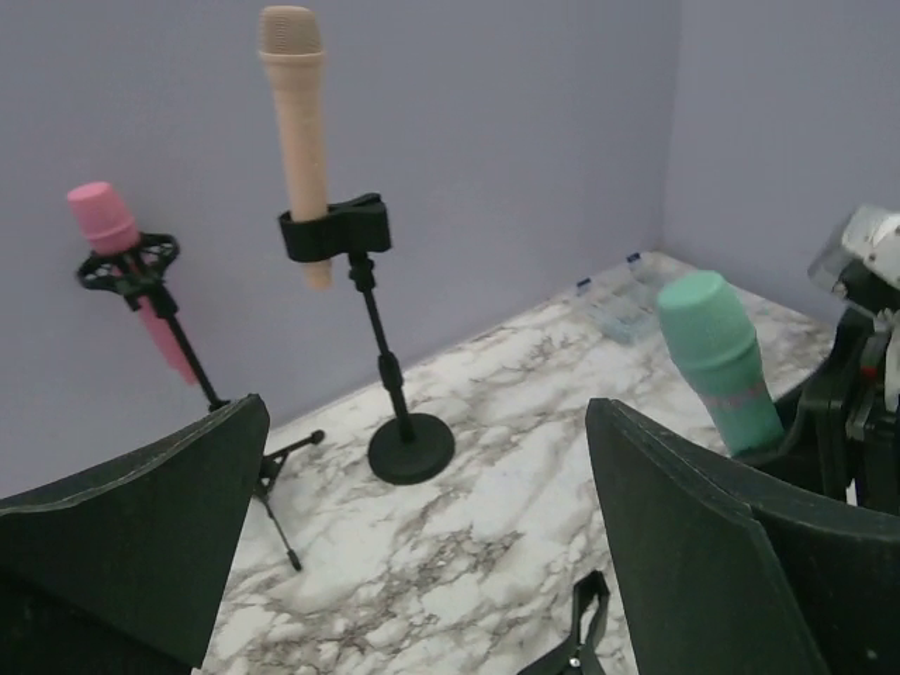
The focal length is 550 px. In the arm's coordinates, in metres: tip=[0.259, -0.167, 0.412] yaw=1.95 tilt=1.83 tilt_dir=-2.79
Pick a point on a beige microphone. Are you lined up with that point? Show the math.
Beige microphone: at (291, 52)
Where the gripper would land if it went straight down: below the picture
Gap right in the picture: about -0.109 m
Gap up in the picture: about 0.347 m
Picture right, in the arm's axes = (cos(yaw), sin(yaw)) = (cos(1.95), sin(1.95)) = (-0.370, 0.929)
Picture up, in the arm's axes = (-sin(yaw), cos(yaw)) = (-0.929, -0.370)
Move = gap right * picture right + gap up * picture up = -0.109 * (-0.370, 0.929) + 0.347 * (-0.929, -0.370) = (-0.282, -0.230) m
Target = tip + move = (0.259, -0.167) + (-0.282, -0.230) = (-0.023, -0.397) m
Distance to move = sqrt((-0.282)^2 + (-0.230)^2) = 0.364 m
Lined up (within 0.02 m)? 0.364 >= 0.02, so no
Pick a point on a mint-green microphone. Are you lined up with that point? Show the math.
Mint-green microphone: at (708, 329)
Where the gripper would land if it went straight down: below the picture
Gap right in the picture: about 0.128 m
Gap up in the picture: about 0.123 m
Picture right, in the arm's axes = (cos(yaw), sin(yaw)) = (cos(1.95), sin(1.95)) = (-0.370, 0.929)
Picture up, in the arm's axes = (-sin(yaw), cos(yaw)) = (-0.929, -0.370)
Move = gap right * picture right + gap up * picture up = 0.128 * (-0.370, 0.929) + 0.123 * (-0.929, -0.370) = (-0.162, 0.073) m
Target = tip + move = (0.259, -0.167) + (-0.162, 0.073) = (0.097, -0.094) m
Distance to move = sqrt((-0.162)^2 + 0.073^2) = 0.178 m
Lined up (within 0.02 m)? 0.178 >= 0.02, so no
